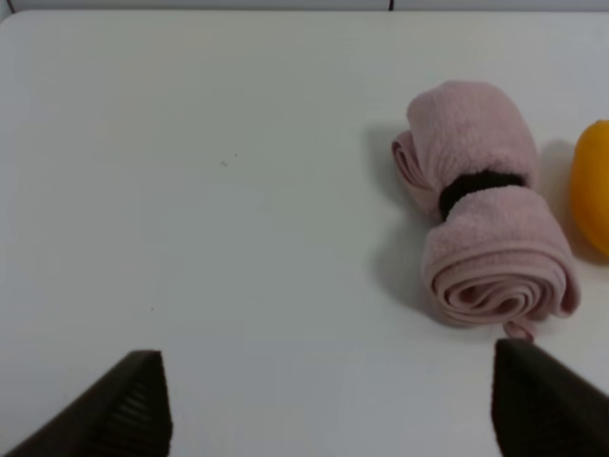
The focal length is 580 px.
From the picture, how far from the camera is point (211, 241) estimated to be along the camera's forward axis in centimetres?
44.5

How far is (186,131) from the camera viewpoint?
0.512 metres

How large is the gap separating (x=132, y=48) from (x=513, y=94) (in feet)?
1.192

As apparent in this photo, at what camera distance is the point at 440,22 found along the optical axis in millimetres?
594

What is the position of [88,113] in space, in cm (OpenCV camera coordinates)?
(-19.5, -10.1, 52.7)

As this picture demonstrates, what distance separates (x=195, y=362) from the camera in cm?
38.5

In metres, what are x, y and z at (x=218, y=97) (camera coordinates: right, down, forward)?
(-0.078, -0.117, 0.534)

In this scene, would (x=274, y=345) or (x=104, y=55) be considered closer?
(x=274, y=345)

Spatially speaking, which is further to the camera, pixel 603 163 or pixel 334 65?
pixel 334 65

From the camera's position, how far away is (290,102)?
0.531 meters

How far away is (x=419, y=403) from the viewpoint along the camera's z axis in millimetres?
369

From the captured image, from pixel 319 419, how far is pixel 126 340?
143 mm

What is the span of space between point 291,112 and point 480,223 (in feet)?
0.710

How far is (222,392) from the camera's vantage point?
1.221 ft

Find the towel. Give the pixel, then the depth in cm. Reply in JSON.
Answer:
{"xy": [485, 209], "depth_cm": 38.3}

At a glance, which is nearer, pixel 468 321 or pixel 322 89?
pixel 468 321

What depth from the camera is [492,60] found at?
0.562 meters

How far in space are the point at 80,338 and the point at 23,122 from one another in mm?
234
